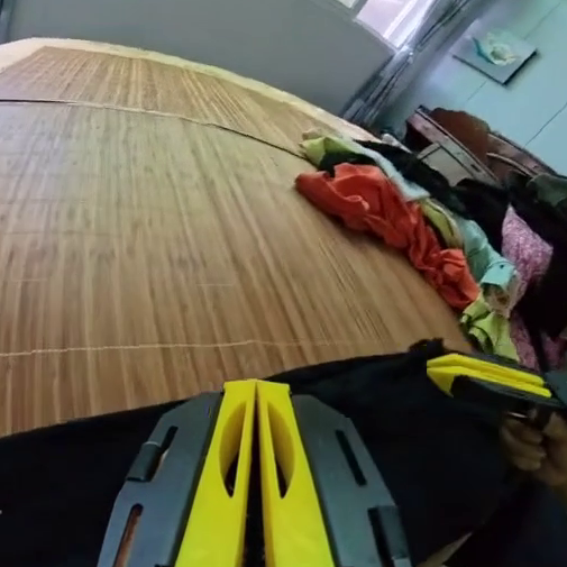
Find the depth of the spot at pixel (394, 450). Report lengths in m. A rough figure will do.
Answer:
0.27 meters
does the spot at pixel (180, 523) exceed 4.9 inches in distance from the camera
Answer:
no
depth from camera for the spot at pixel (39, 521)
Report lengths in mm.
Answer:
102 millimeters
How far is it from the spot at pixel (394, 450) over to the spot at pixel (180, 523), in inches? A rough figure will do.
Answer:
11 inches
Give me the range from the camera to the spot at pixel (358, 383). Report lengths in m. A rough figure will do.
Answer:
0.30 meters
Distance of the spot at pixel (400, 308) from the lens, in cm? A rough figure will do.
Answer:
52 centimeters
